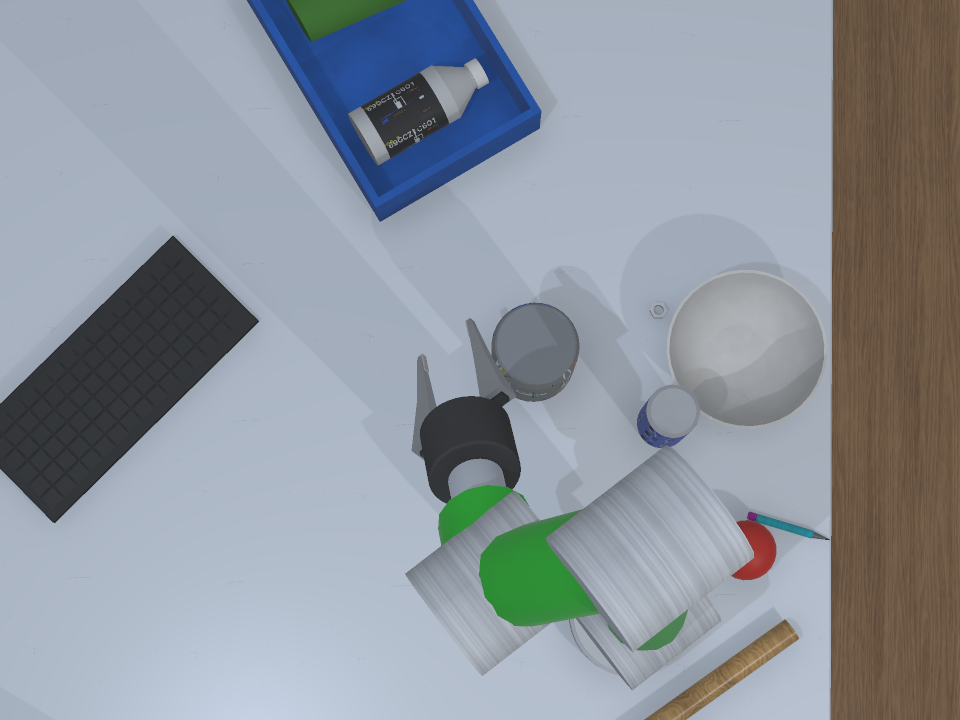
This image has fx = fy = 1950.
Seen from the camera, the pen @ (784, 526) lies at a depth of 2.04 m.
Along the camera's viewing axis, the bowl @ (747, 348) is 2.06 m out.
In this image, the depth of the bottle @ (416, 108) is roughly 2.04 m.
